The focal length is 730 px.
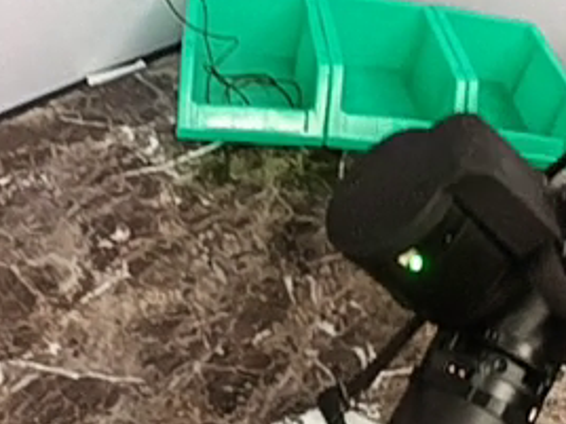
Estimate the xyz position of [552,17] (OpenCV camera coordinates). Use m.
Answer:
(0.302, -0.221, 0.761)

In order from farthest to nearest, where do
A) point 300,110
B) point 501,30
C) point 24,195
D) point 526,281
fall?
point 501,30, point 300,110, point 24,195, point 526,281

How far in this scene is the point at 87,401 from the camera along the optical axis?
420 mm

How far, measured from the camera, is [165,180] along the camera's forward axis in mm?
569

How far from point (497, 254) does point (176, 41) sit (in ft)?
1.853

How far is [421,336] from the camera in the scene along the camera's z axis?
497mm

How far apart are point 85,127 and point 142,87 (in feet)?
0.254

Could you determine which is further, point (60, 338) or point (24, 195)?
point (24, 195)

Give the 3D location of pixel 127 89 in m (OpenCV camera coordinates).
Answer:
(-0.142, -0.112, 0.647)

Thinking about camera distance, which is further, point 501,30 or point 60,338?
point 501,30

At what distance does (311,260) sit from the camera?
53.3 cm

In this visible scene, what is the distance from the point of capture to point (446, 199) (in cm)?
24.1

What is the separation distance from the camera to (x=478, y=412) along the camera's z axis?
27.3 cm

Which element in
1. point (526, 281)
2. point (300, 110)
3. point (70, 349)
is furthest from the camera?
point (300, 110)

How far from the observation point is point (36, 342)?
44.3cm

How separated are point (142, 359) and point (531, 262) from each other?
0.274 metres

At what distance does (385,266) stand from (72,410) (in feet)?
0.822

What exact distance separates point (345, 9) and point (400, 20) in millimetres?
56

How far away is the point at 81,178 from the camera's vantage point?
557mm

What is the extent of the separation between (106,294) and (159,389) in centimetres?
8.3

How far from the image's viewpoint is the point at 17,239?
19.76 inches

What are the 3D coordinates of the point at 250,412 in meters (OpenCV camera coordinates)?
(-0.021, 0.123, 0.435)

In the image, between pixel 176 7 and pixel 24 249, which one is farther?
pixel 176 7
